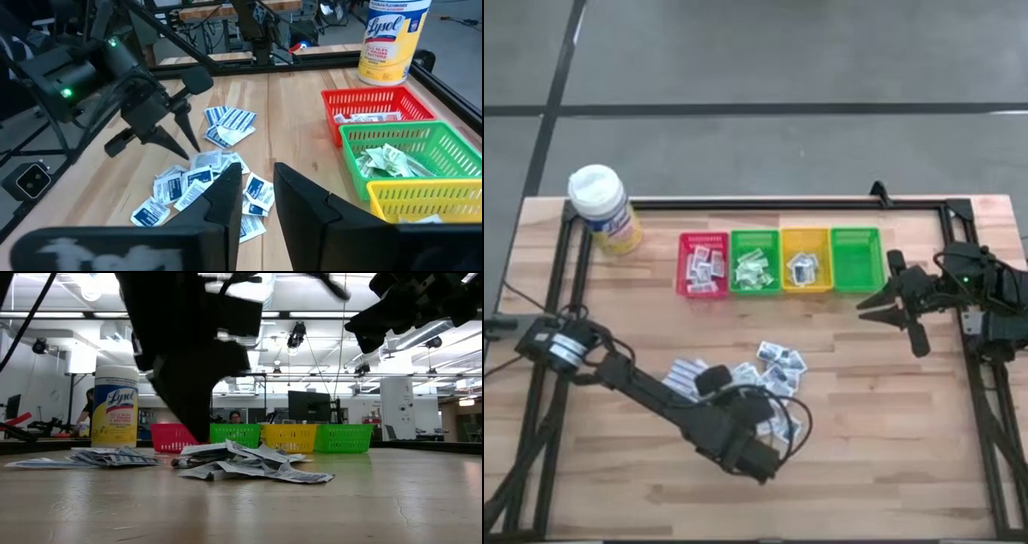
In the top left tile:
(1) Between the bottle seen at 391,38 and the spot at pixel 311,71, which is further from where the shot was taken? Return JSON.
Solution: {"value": "spot at pixel 311,71"}
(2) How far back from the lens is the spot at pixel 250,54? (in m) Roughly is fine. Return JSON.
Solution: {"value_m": 0.79}
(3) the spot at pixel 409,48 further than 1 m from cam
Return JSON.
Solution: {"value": false}
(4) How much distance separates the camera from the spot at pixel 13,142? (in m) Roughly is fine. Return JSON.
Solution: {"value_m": 2.18}
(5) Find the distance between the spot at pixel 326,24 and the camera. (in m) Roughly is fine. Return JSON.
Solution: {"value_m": 3.50}
